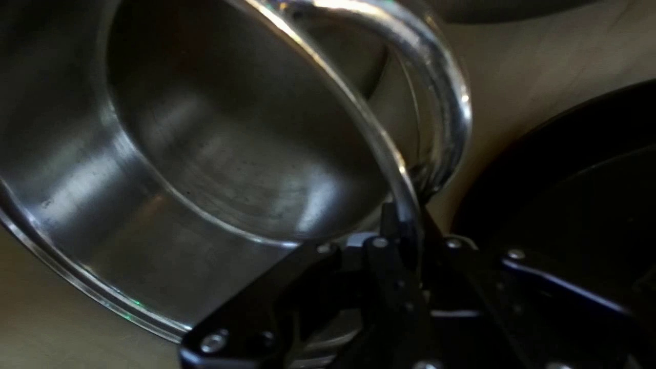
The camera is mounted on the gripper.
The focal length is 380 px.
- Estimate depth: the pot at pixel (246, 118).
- 24.5 cm
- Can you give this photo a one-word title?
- Cookware
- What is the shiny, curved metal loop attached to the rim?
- a pot handle
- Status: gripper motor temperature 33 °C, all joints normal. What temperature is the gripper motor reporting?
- The gripper motor is reporting 33 °C.
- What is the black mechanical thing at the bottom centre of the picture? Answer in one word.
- Gripper
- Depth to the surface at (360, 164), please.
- 23.8 cm
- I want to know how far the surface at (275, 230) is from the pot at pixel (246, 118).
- 8.6 cm
